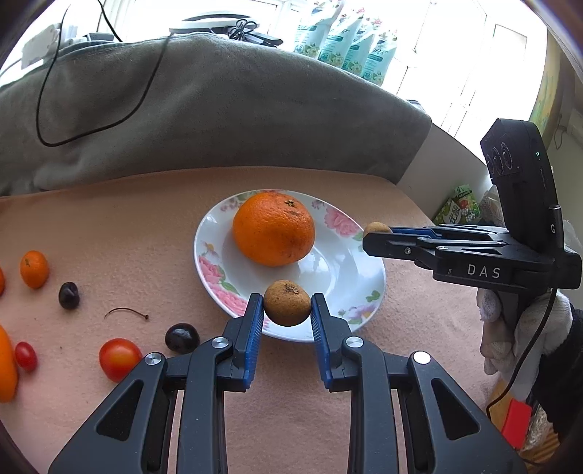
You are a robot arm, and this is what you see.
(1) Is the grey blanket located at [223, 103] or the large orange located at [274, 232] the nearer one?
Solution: The large orange
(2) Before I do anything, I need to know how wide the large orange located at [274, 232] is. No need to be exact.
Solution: 71 millimeters
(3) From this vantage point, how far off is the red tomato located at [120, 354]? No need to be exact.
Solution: 100 millimeters
